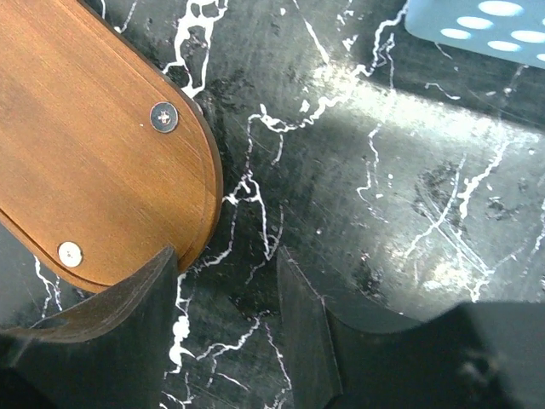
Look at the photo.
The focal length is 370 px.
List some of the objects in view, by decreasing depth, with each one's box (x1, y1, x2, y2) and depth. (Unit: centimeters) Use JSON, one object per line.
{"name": "white button", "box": [58, 242, 83, 268], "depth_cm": 16.4}
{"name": "black button", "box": [150, 101, 178, 133], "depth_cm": 14.3}
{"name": "white button", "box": [440, 28, 471, 39], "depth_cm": 11.8}
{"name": "white button", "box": [488, 41, 521, 52], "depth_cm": 11.5}
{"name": "white button", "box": [456, 16, 493, 30], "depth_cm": 10.1}

